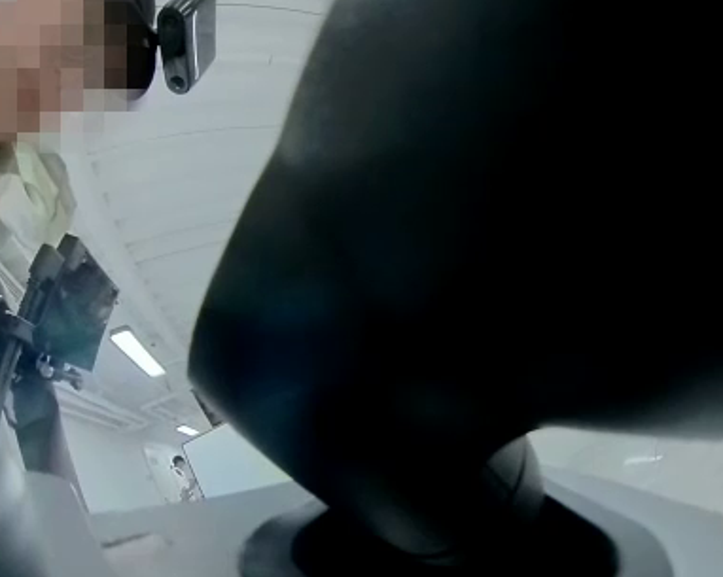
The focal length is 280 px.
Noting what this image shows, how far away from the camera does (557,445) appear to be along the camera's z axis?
62.73 inches

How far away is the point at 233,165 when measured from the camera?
2.04 metres

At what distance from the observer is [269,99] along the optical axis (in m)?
1.71

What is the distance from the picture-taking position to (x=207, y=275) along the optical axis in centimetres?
289.7

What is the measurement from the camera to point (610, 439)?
4.549ft

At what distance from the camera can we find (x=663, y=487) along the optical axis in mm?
653

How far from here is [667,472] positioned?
0.71 meters
